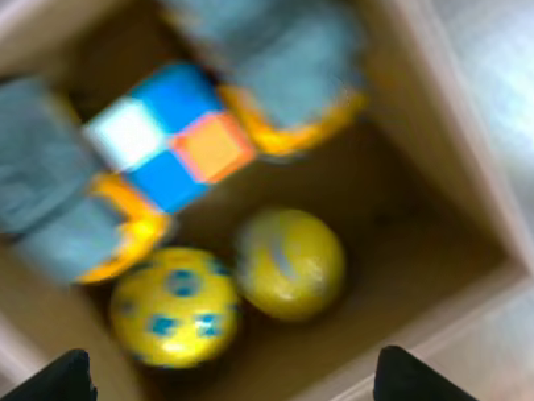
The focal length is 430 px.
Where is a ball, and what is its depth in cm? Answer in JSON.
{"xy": [174, 298], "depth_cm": 20.9}
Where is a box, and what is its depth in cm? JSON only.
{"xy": [400, 184], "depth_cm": 25.2}
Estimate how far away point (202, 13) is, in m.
0.16
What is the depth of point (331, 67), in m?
0.16
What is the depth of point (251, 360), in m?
0.23
